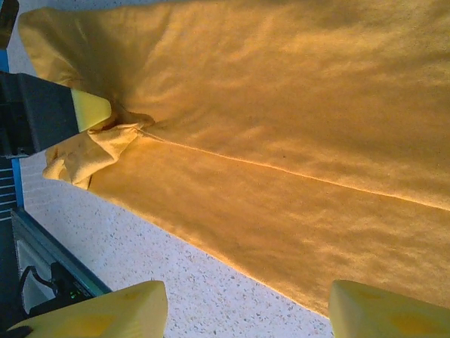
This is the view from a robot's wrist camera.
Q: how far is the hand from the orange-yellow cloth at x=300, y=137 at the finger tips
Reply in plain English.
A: Straight-line range from the fingertips to the orange-yellow cloth at x=300, y=137: 12.3 cm.
